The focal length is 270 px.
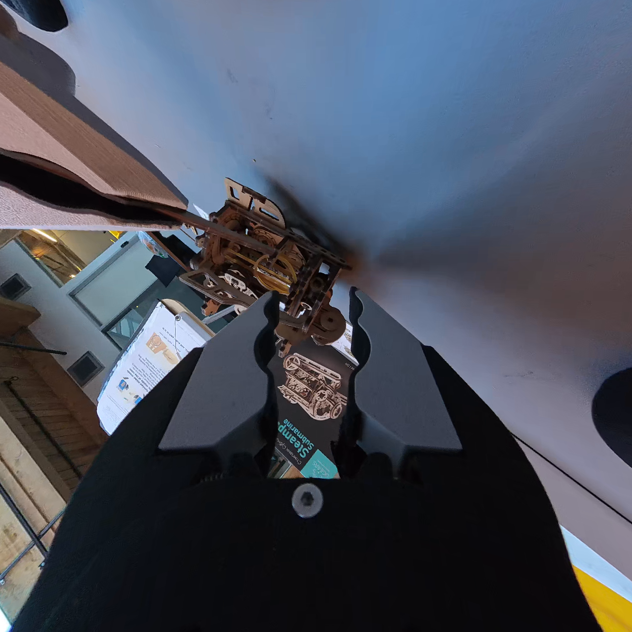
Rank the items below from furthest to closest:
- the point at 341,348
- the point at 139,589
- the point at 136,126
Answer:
the point at 341,348 > the point at 136,126 > the point at 139,589

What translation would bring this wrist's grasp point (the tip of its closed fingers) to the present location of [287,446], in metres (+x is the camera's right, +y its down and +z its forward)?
(-0.041, 0.201, 0.227)

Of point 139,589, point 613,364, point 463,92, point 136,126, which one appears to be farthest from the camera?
point 136,126

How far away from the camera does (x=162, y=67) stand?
138 mm

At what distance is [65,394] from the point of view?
388.8 cm

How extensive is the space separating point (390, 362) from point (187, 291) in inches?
205.52

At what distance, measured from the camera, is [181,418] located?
7.0 centimetres

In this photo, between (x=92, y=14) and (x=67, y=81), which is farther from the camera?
(x=92, y=14)

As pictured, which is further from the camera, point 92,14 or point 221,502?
point 92,14

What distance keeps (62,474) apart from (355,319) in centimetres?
446.6

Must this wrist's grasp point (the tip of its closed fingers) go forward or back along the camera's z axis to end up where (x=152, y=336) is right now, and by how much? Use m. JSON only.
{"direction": "forward", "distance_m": 0.388}

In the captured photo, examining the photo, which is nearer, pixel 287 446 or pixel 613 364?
pixel 613 364

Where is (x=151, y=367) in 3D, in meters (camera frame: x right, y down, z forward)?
(-0.336, 0.105, 0.541)

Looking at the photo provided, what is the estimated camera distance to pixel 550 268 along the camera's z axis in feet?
0.262

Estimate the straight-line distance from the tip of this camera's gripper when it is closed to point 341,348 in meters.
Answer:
0.233

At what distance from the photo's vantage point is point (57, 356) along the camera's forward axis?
415.2 centimetres

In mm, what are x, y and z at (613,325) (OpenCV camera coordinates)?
(90, 3, 81)

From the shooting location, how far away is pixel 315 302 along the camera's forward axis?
0.490 ft

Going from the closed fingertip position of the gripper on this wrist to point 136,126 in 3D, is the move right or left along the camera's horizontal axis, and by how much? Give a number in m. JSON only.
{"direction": "left", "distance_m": 0.162}

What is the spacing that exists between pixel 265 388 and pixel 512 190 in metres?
0.087

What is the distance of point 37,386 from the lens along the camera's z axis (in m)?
3.696

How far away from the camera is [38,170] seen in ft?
0.270

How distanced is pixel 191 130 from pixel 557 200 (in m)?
0.199

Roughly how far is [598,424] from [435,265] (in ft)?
0.302

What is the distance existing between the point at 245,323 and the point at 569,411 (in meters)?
0.159

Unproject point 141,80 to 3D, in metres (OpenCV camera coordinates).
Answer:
(-0.109, -0.147, 0.165)

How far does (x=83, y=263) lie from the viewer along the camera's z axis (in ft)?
15.251
